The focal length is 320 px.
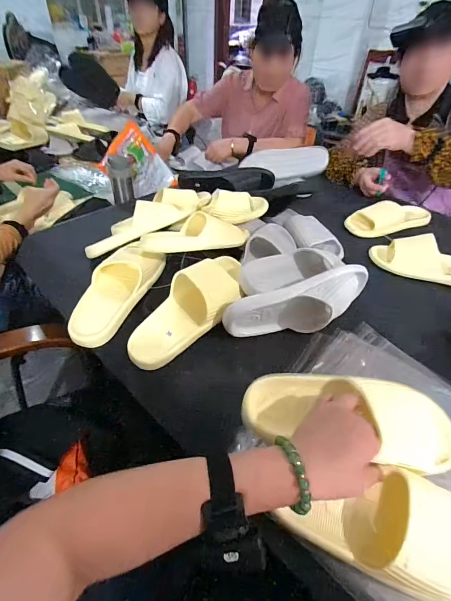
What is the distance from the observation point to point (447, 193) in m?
1.110

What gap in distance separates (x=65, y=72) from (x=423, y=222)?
6.356 feet

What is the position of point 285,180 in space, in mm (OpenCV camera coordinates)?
(184, -368, 992)

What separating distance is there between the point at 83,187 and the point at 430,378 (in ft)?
4.174

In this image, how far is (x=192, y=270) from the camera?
554mm

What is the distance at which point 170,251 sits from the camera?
0.628 metres

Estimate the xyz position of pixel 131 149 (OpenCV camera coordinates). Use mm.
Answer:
(-282, -454, 972)

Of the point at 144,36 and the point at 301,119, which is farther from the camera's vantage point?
the point at 144,36

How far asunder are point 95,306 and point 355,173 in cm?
88.3

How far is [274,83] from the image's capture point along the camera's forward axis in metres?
1.208

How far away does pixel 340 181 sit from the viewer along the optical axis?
1084 mm

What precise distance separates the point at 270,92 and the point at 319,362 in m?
1.201

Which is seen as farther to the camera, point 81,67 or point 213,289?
point 81,67

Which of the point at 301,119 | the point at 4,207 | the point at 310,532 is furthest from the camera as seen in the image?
the point at 301,119

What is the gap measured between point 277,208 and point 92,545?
789 millimetres

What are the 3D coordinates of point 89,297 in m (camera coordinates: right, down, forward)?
(-0.241, -0.006, 0.569)

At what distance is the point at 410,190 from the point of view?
1.108 metres

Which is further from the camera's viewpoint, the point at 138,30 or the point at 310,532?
the point at 138,30

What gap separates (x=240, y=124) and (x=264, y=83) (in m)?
0.218

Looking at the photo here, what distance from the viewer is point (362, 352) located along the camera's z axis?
1.736ft

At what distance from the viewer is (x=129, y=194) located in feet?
3.219

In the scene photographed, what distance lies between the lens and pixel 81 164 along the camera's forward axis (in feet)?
4.362

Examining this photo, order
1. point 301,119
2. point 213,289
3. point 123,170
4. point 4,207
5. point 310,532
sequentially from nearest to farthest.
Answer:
1. point 310,532
2. point 213,289
3. point 123,170
4. point 4,207
5. point 301,119
